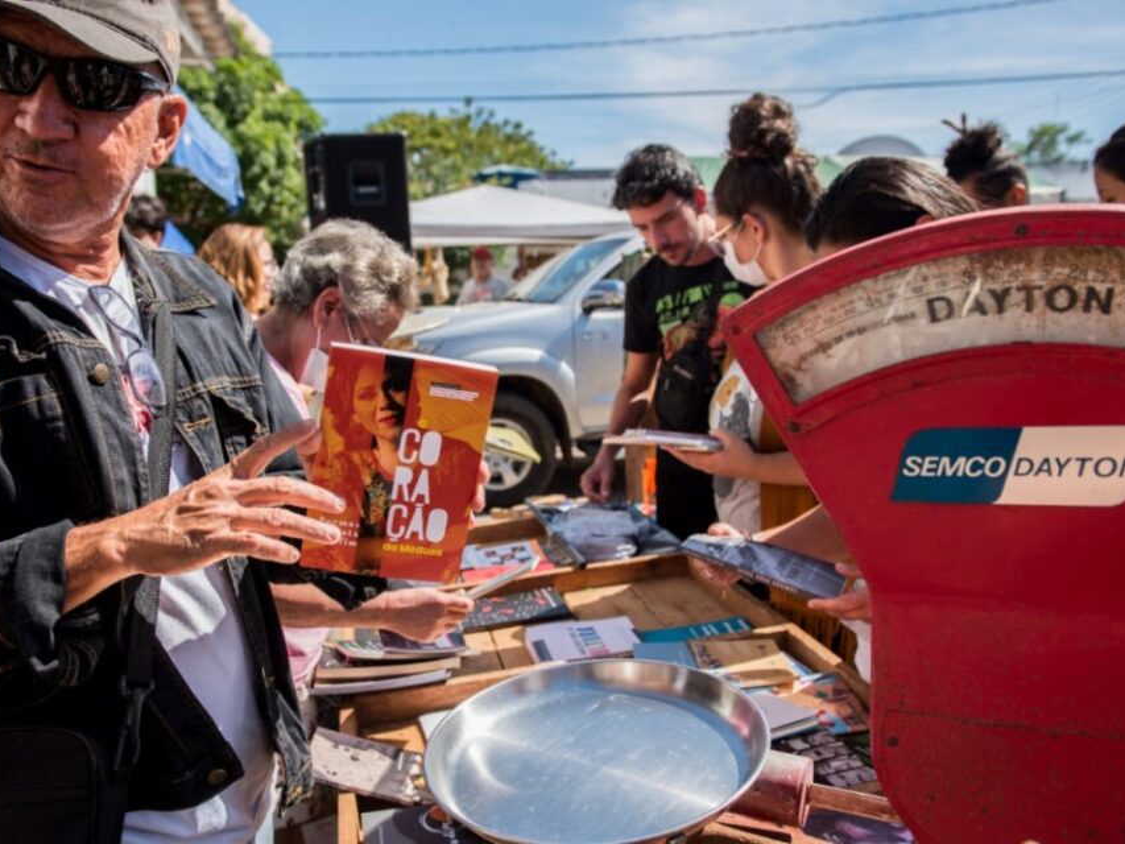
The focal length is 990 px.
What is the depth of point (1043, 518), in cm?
66.9
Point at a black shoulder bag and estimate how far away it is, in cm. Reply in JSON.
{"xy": [690, 373], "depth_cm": 194.0}
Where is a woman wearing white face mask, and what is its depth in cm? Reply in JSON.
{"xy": [762, 260], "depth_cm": 176.7}
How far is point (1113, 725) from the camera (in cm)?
66.8
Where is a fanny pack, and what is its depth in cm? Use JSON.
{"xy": [50, 754], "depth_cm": 86.6}
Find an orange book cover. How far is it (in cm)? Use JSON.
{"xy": [400, 459], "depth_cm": 92.8}
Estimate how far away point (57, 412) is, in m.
0.877
